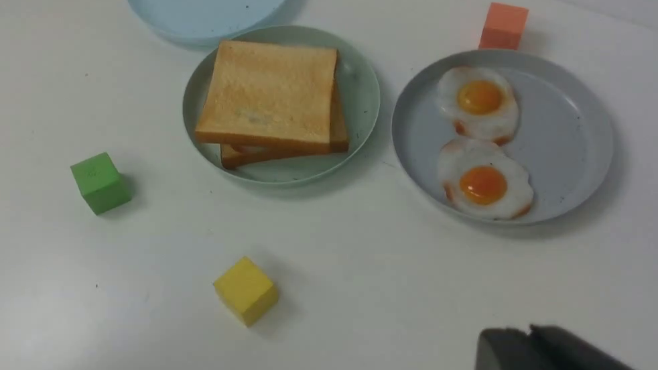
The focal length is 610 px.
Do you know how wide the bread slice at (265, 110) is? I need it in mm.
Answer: Something like 109 millimetres.
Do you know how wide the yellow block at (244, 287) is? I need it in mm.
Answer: Something like 44 millimetres.
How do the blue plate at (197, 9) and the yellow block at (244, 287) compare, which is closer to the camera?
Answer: I'd say the yellow block.
